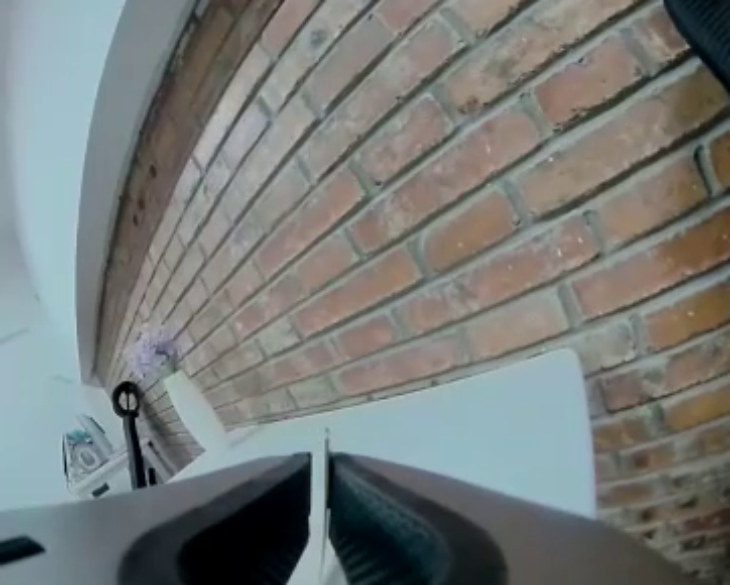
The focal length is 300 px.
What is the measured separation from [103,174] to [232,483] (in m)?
0.785

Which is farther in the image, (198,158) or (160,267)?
(160,267)

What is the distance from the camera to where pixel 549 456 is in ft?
0.661

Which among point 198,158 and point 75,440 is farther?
point 75,440

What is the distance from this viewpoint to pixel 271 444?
52.6 centimetres

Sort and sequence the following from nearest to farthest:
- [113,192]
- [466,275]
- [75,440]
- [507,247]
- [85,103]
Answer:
[507,247] < [466,275] < [85,103] < [113,192] < [75,440]

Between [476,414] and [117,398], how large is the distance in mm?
1674

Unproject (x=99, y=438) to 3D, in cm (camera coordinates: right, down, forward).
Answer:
(-182.5, 103.3, 151.4)

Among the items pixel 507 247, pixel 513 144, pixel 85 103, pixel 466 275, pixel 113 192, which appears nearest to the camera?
pixel 513 144

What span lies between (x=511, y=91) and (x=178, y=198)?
61.1 centimetres

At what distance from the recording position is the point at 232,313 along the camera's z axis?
0.587m

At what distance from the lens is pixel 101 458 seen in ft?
4.728

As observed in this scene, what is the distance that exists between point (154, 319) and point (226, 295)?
0.473m

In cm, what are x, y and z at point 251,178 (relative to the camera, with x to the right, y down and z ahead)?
(-17.6, -18.3, 44.6)

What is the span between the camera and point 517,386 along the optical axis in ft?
1.007

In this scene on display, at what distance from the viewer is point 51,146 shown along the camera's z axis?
552 mm

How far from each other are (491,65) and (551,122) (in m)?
0.080

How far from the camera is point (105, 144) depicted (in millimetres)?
460

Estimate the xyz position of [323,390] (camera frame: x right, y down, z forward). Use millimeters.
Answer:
(-71, 176, 527)

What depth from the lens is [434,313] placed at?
1.243ft

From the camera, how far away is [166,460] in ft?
4.538

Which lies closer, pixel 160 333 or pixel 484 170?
pixel 484 170

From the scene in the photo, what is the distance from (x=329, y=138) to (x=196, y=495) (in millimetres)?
392
